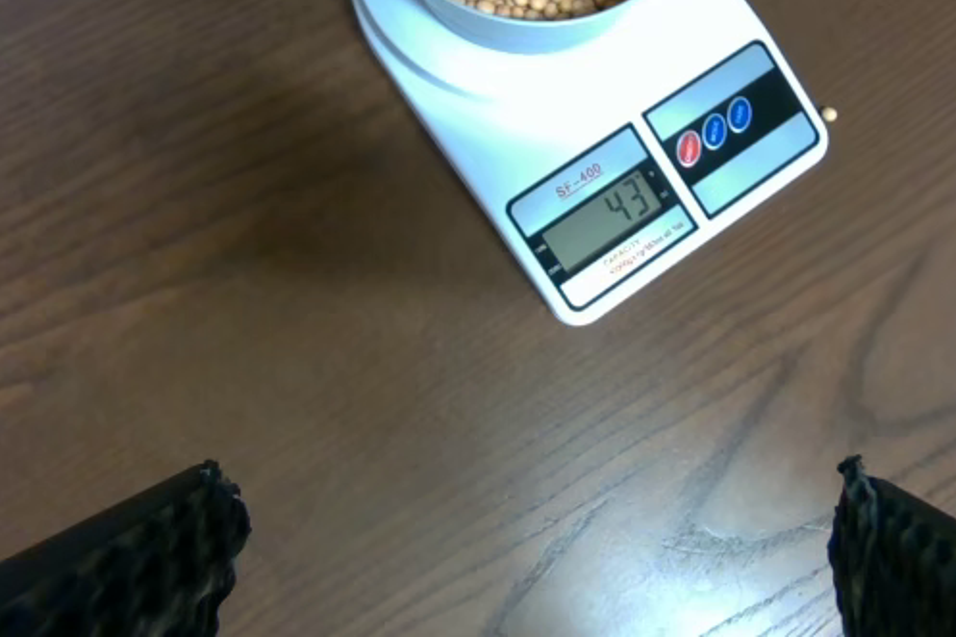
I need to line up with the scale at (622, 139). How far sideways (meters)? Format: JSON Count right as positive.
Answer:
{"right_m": 0.034}
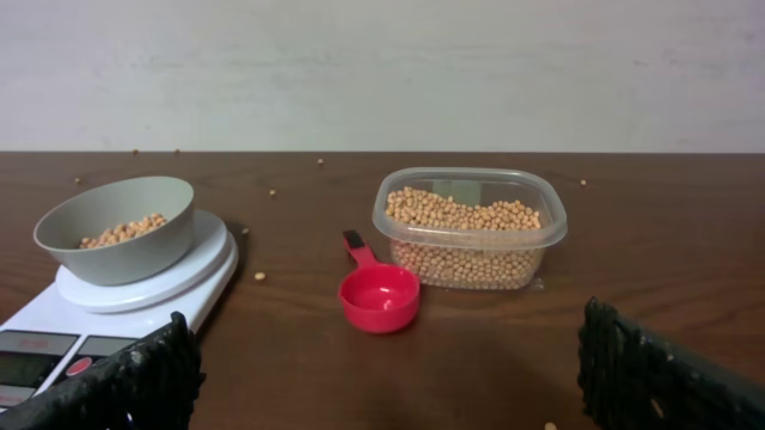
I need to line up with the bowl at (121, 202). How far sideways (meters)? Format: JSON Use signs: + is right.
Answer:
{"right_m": -0.250}
